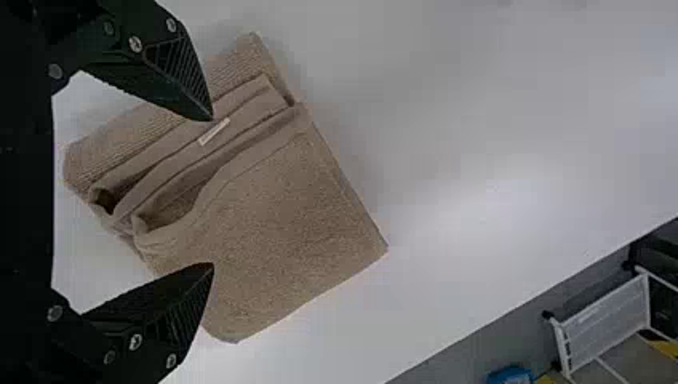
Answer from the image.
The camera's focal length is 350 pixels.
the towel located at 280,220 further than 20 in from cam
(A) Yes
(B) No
B
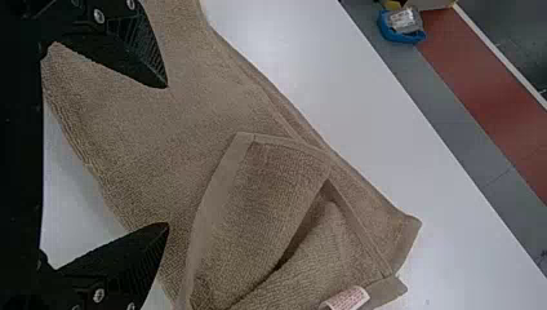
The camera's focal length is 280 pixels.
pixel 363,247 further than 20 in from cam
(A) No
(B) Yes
A
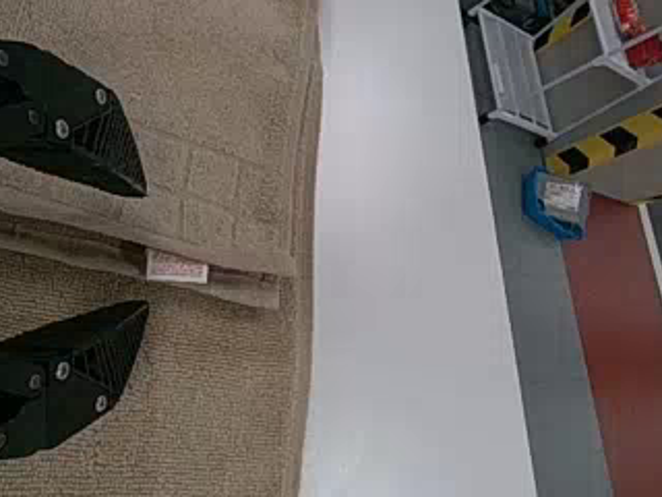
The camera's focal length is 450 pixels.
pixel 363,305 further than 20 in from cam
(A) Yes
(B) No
B
